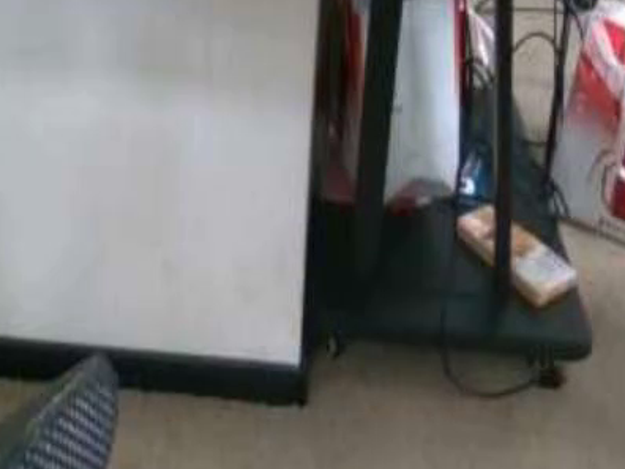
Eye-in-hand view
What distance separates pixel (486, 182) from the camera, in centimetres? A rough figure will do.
About 130 cm.

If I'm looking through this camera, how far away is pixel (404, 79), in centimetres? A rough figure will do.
About 106 cm.

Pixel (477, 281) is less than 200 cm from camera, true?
Yep.

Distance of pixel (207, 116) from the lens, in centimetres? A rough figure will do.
About 86 cm.

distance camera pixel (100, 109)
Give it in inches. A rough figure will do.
About 34 in.

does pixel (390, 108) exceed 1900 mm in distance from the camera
Nope.

